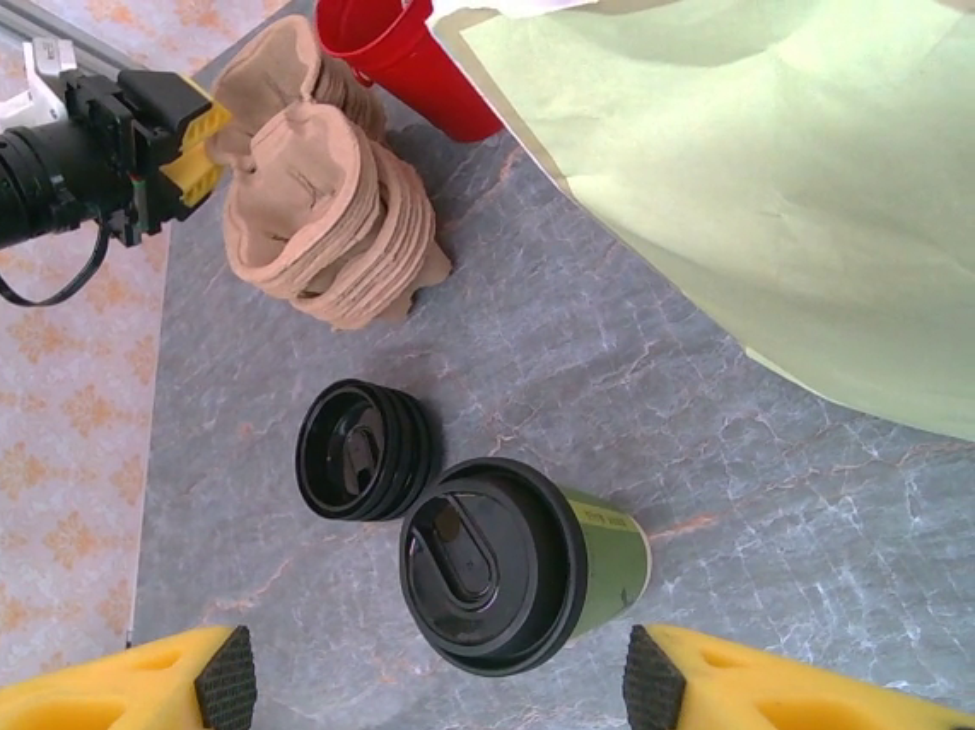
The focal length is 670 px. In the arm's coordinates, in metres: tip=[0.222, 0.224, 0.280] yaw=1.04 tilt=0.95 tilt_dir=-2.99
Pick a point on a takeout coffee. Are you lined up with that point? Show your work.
Takeout coffee: at (523, 563)
Where the gripper would land if lowered straight down: (839, 587)
Offset right in the image ≈ -0.083 m
Offset up in the image ≈ 0.011 m
Image right, in the arm's axes = (cos(yaw), sin(yaw)) = (cos(1.04), sin(1.04)) = (0.506, 0.862)
Image up, in the arm's axes = (-sin(yaw), cos(yaw)) = (-0.862, 0.506)
Move = offset right · image right + offset up · image up = -0.083 · (0.506, 0.862) + 0.011 · (-0.862, 0.506) = (-0.051, -0.066) m
New position = tip + move = (0.222, 0.224) + (-0.051, -0.066) = (0.171, 0.158) m
Distance to move = √((-0.051)² + (-0.066)²) = 0.083 m
Lined up (within 0.02 m)? 0.083 ≥ 0.02, so no
